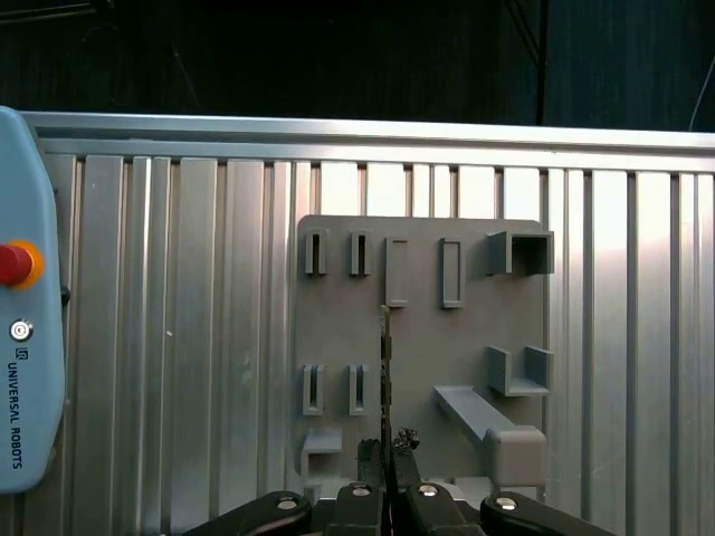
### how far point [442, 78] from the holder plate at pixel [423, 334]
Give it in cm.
about 101.5 centimeters

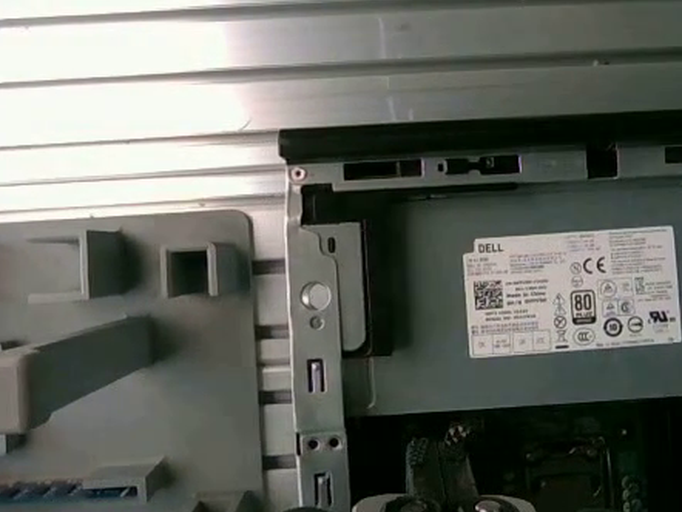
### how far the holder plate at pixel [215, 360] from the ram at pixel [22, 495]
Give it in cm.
about 13.1 centimeters

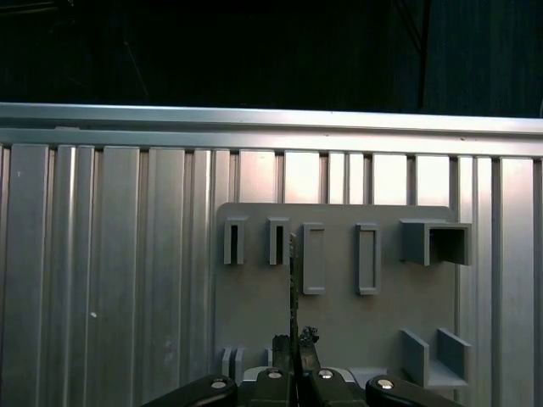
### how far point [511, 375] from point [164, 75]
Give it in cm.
about 111.2 centimeters

